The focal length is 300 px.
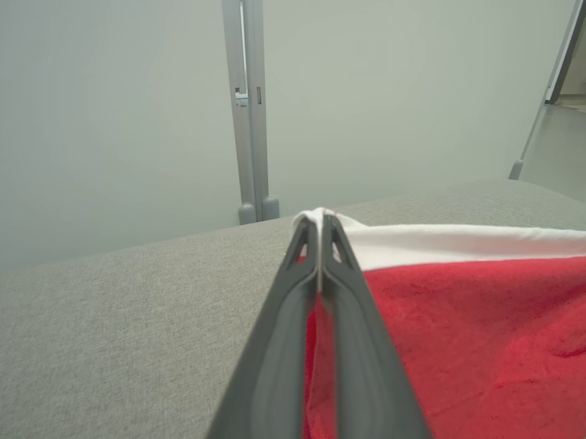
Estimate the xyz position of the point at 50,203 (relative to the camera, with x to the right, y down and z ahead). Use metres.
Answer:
(-0.455, -0.030, 0.569)

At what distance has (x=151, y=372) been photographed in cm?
22.3

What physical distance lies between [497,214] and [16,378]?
22.62 inches

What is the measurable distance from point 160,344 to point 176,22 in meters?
0.51

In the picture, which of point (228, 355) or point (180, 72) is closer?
point (228, 355)

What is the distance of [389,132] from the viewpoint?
0.77 meters

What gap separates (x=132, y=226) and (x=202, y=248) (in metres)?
0.36

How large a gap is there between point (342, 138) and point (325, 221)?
0.67 m

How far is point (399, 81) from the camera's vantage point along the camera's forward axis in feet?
2.33

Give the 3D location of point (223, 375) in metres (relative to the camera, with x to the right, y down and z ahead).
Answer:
(-0.050, 0.114, 0.221)

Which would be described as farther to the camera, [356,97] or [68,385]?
[356,97]

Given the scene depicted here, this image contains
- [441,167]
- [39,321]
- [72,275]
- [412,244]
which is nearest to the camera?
[412,244]

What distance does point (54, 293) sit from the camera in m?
0.30

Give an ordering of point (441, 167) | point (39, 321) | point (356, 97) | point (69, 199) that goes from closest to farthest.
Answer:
point (39, 321), point (69, 199), point (356, 97), point (441, 167)

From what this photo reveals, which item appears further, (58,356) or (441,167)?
(441,167)

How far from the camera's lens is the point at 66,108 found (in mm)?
507

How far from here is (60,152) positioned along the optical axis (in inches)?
21.02

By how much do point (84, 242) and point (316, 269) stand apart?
0.70m

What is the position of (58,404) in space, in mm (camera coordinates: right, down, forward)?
(-157, 125, 203)

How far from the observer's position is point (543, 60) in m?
0.84

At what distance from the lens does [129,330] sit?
0.837 ft

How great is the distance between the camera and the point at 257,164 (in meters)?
0.68

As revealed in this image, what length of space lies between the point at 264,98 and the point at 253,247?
1.272 feet
